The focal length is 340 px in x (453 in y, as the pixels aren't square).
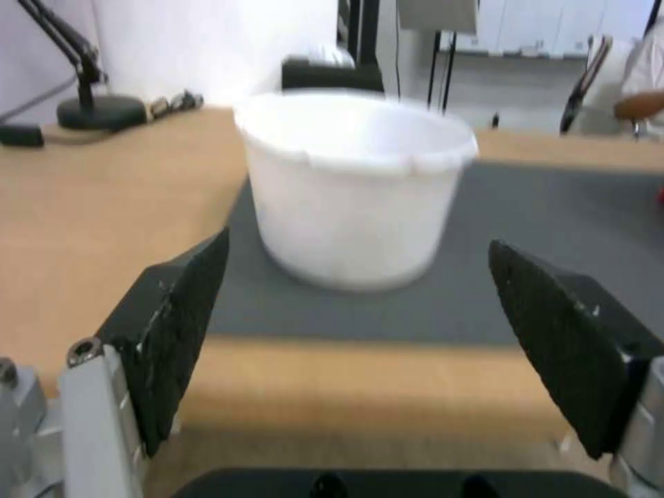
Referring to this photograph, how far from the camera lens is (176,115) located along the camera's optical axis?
0.713 metres

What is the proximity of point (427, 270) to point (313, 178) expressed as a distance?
0.485ft

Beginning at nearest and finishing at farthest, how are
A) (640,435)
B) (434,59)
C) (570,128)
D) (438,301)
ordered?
(640,435), (438,301), (570,128), (434,59)

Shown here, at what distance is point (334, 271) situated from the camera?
290mm

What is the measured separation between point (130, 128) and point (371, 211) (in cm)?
56.9

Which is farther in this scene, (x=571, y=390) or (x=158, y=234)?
(x=158, y=234)

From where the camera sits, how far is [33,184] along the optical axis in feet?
1.394

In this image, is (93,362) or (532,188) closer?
(93,362)

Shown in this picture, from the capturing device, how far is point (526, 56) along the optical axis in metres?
2.698

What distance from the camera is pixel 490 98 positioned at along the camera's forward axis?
116.90 inches

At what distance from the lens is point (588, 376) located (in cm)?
8.1

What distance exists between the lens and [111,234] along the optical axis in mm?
353

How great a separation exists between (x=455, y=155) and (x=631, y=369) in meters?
0.207

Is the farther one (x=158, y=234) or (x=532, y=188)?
(x=532, y=188)

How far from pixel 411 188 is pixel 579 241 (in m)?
0.278

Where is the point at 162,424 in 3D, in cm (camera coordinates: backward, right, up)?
(-8.5, -4.3, -3.3)

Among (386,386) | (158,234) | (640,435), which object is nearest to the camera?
(640,435)

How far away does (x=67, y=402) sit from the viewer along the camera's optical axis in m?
0.066

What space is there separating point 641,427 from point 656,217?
0.558m

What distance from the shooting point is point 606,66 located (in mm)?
1958

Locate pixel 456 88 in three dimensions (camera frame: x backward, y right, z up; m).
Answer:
(-2.929, 1.090, 1.062)

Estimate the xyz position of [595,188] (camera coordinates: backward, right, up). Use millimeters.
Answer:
(-536, 426, 74)

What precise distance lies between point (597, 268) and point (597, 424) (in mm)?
354
